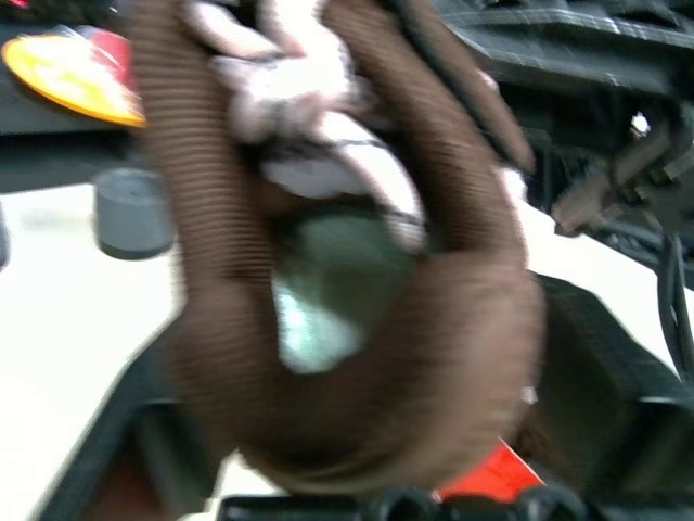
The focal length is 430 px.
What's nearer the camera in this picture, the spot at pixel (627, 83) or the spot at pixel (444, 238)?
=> spot at pixel (444, 238)
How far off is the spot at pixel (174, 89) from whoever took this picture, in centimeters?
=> 6.2
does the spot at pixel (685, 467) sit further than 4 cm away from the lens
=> Yes.
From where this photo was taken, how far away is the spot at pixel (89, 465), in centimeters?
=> 5.6
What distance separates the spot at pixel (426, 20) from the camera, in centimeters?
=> 6.2
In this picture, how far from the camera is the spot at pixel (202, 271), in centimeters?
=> 6.2
